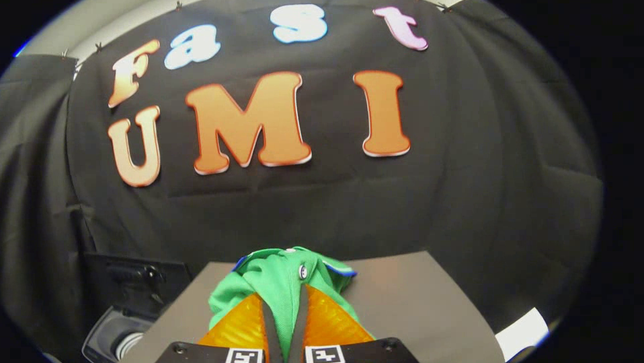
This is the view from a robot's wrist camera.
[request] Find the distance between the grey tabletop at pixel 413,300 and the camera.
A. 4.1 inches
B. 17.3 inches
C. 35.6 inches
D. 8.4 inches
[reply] D. 8.4 inches
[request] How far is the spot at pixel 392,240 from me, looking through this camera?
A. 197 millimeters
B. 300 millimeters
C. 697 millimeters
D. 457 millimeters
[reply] C. 697 millimeters
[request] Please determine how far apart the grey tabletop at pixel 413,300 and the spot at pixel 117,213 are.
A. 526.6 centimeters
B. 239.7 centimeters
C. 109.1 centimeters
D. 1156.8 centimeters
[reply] C. 109.1 centimeters
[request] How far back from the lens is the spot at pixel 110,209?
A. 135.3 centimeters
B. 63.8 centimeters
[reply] B. 63.8 centimeters
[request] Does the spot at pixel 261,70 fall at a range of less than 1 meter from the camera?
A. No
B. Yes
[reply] B. Yes
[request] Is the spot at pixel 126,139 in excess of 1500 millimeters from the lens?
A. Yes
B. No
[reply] B. No
